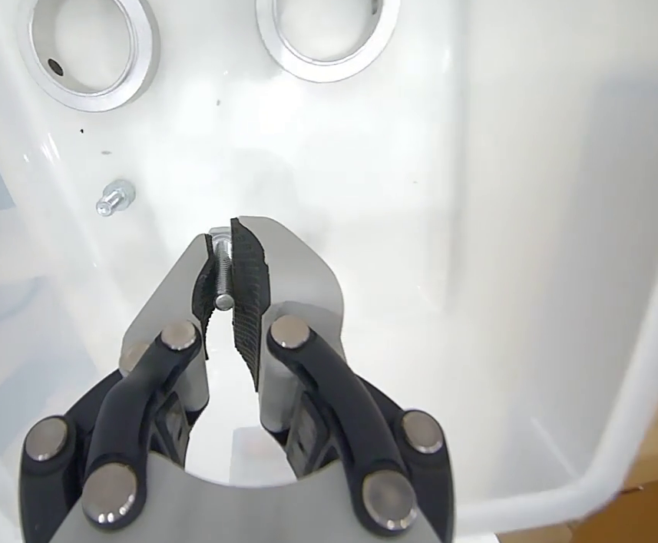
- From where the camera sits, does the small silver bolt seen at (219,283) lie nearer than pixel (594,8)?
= Yes.
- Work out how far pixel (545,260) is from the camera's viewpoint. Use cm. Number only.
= 20.6
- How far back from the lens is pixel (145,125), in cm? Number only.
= 13.8
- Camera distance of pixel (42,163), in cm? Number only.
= 13.8
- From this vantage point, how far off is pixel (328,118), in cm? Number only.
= 15.0
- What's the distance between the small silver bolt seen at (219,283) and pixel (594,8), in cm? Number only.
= 17.9
